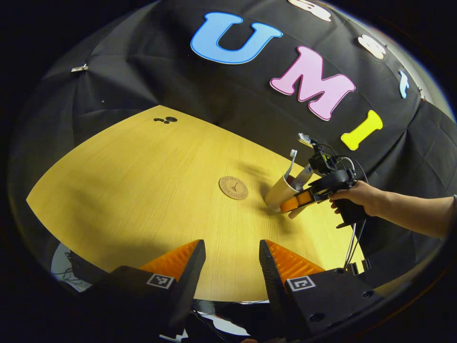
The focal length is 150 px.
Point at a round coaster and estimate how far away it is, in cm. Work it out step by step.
Position in the image: (233, 187)
Edge pixels: (219, 180), (247, 195)
Size in pixels = √((247 - 219)² + (195 - 180)²) = 32 px
Physical size ≈ 9.2 cm
Depth = focal length × physical size / size in pixels = 150 × 9.2 / 32 = 43.1 cm
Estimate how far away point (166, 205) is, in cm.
28.3
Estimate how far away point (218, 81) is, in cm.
52.1
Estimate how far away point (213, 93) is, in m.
0.57
